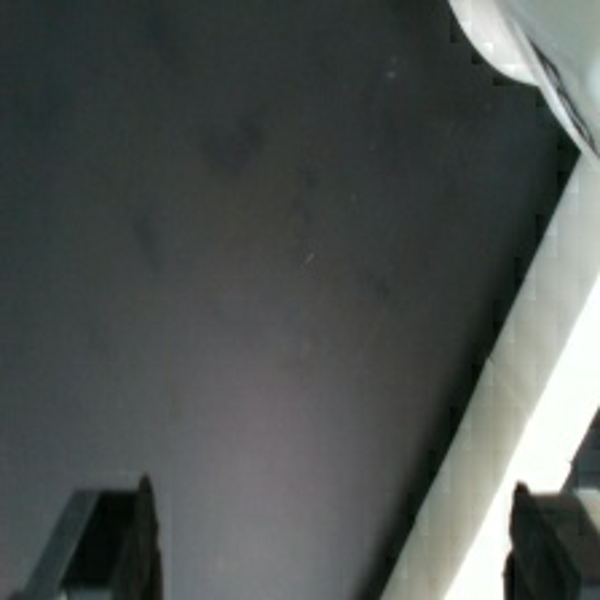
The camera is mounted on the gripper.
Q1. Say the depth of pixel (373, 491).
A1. Approximately 184 millimeters.

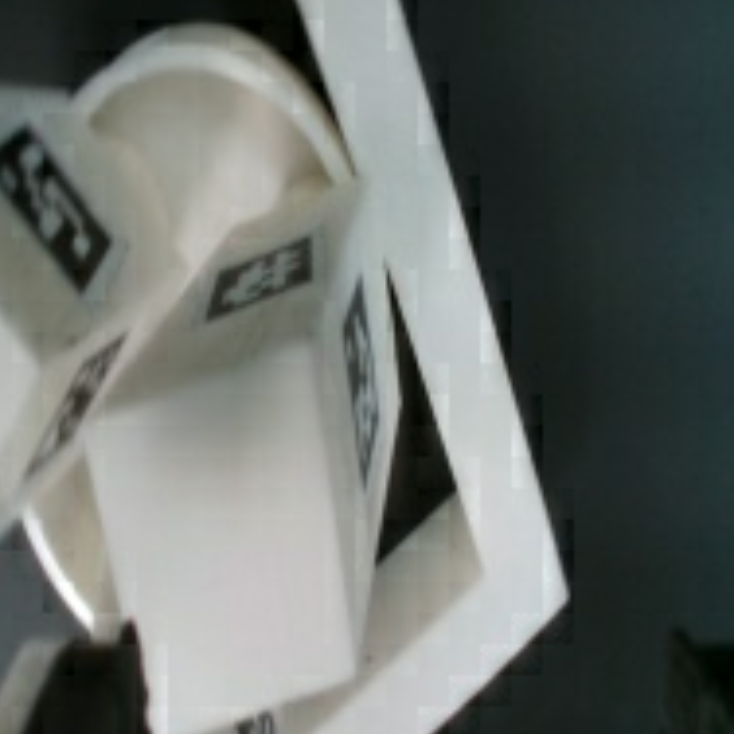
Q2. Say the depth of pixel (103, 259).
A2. Approximately 123 millimeters.

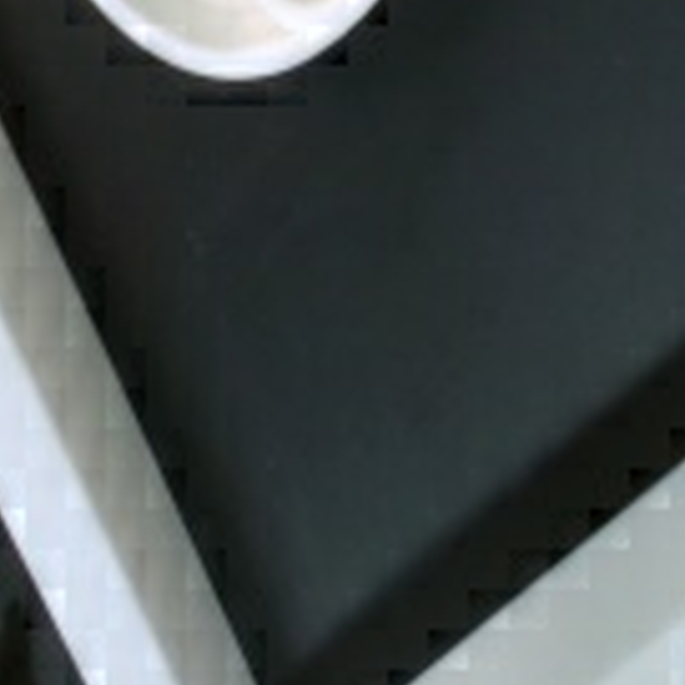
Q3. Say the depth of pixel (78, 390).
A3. Approximately 198 millimeters.

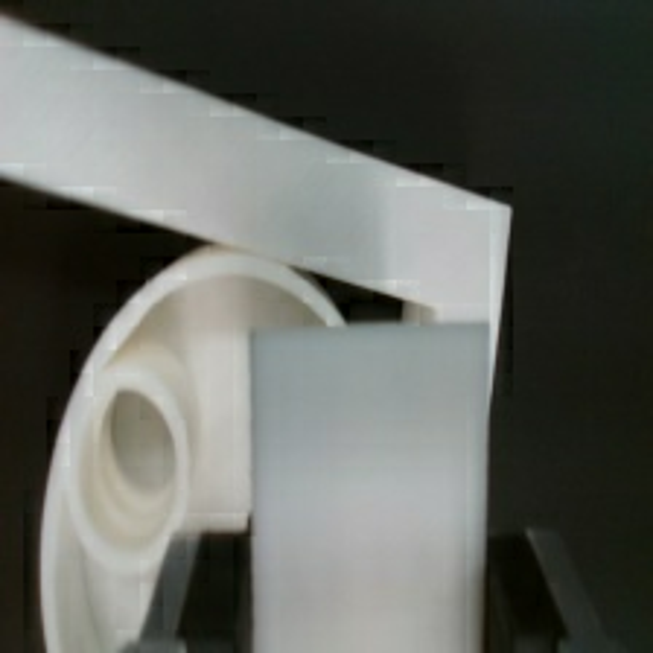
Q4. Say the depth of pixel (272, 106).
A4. Approximately 152 millimeters.

